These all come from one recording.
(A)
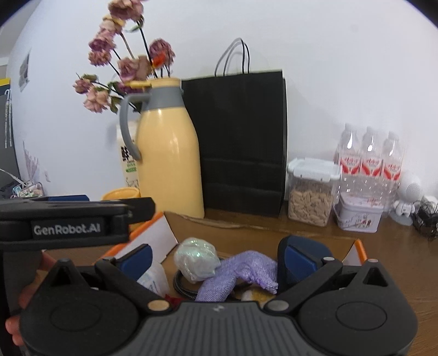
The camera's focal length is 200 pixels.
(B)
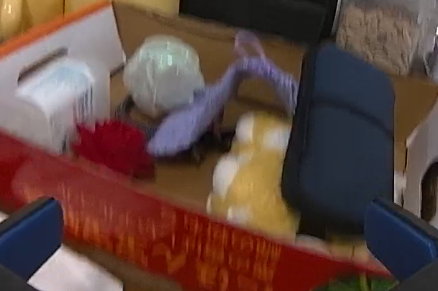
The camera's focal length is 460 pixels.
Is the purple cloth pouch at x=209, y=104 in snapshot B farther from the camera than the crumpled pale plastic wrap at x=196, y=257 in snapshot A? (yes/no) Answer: yes
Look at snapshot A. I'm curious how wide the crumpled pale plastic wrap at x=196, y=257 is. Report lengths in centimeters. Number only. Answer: 5.9
